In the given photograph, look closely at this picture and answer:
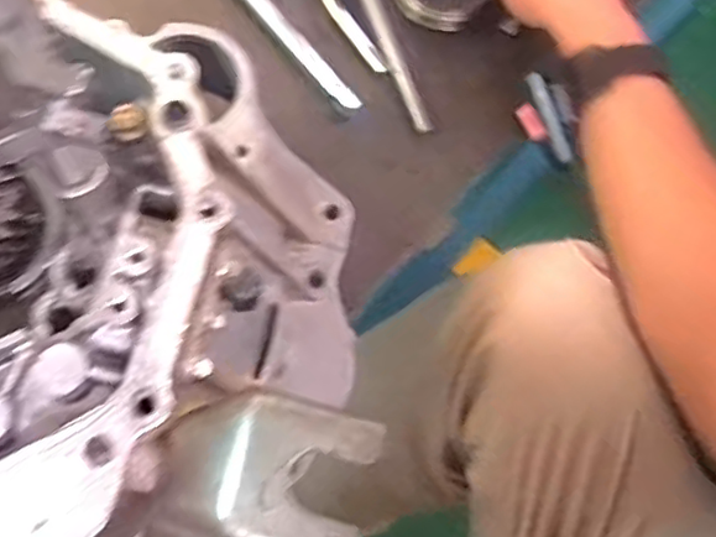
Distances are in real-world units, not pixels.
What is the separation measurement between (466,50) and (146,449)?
413 millimetres

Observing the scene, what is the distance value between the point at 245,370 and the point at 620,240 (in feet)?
0.855

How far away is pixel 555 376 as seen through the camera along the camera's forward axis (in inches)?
18.32

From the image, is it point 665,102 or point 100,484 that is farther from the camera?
point 665,102

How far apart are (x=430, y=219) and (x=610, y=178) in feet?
0.378

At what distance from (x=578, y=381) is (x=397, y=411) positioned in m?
0.139

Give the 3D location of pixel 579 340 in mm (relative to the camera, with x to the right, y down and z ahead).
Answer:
(122, 37, 458)

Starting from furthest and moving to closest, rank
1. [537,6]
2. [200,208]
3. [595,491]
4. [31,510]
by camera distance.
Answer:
1. [537,6]
2. [595,491]
3. [200,208]
4. [31,510]

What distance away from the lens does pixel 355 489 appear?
65.5 centimetres

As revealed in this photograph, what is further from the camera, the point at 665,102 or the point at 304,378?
the point at 665,102

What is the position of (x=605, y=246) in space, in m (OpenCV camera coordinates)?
(0.153, -0.018, 0.503)

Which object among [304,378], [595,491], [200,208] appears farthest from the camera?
[595,491]

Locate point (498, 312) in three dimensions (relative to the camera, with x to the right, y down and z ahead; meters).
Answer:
(0.083, 0.023, 0.486)

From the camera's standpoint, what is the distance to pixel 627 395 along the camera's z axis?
45.3cm

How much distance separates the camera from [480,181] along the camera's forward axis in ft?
1.730

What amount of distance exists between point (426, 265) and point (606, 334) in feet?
0.405

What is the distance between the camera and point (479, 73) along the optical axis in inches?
21.99

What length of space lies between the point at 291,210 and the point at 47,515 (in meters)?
0.239

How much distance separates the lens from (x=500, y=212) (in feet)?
1.719

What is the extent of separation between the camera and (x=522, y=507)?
485 mm

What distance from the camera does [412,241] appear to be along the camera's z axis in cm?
52.7

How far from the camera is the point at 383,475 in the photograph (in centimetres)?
62.0
